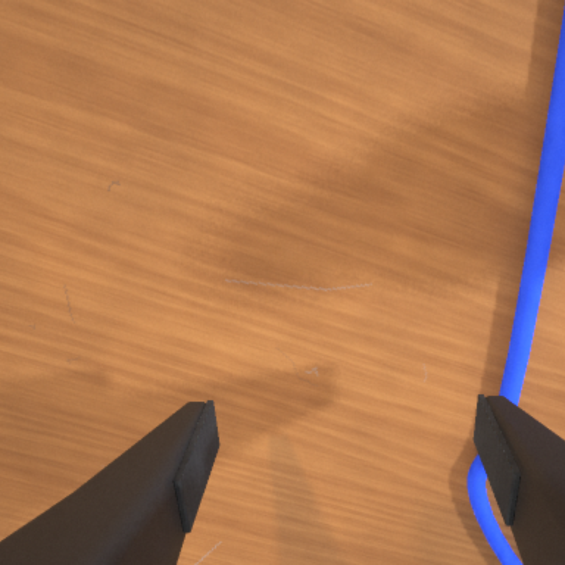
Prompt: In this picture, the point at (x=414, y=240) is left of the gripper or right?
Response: right

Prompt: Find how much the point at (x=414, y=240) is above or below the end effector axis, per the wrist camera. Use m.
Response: up 0.040

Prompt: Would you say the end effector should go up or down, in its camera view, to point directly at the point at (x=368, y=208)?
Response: up

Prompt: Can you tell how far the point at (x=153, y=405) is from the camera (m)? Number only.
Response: 0.171

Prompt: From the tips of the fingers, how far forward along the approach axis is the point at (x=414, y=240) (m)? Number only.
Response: 0.037

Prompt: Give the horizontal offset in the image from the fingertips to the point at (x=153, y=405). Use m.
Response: left 0.069

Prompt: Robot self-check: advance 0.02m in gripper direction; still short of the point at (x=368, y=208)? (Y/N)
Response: Y

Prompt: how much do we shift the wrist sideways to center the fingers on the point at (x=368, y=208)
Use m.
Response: right 0.007

